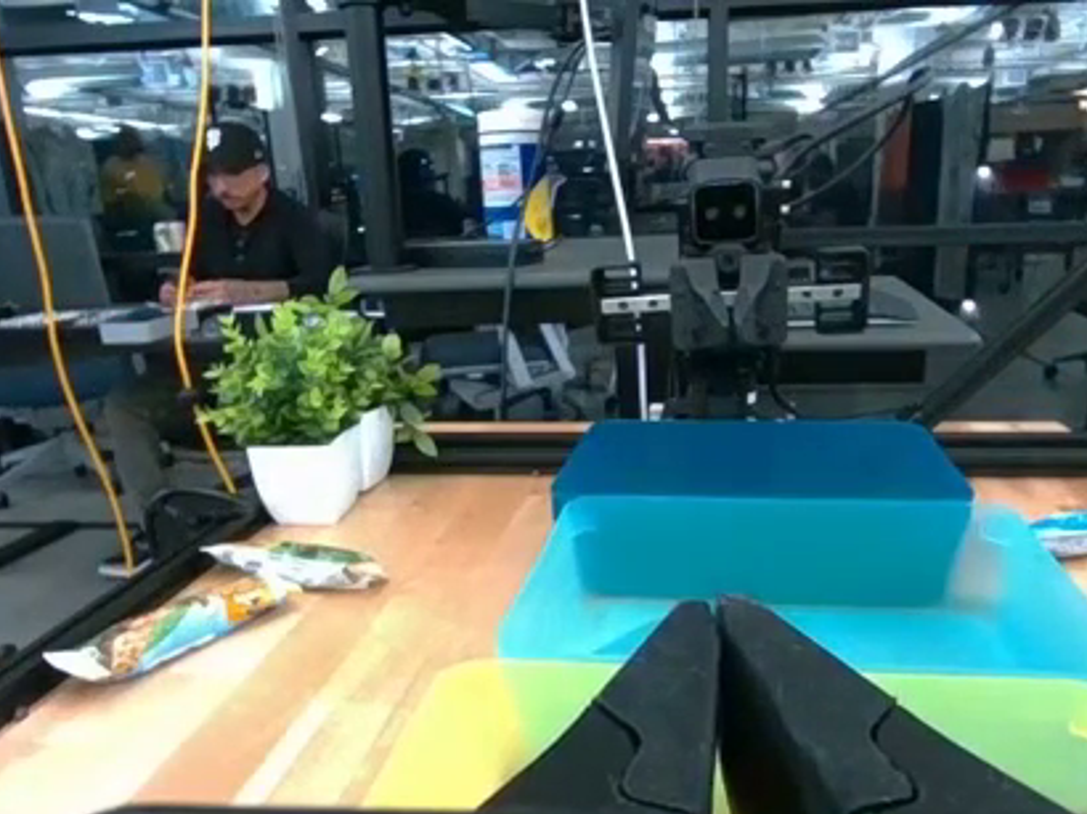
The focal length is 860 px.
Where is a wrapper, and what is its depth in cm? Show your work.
Location: (200, 619)
Edges: (69, 673), (290, 583)
Apparent span = sqrt((290 - 69)**2 + (673 - 583)**2) = 239 px
Real span ~ 13.3 cm
Distance from the camera = focal length * real span / apparent span = 860 * 13.3 / 239 = 47.9 cm
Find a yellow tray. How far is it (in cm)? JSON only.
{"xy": [1056, 730], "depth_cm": 30.9}
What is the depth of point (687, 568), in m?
0.530
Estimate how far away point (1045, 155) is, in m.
2.946
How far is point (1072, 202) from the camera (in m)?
2.978
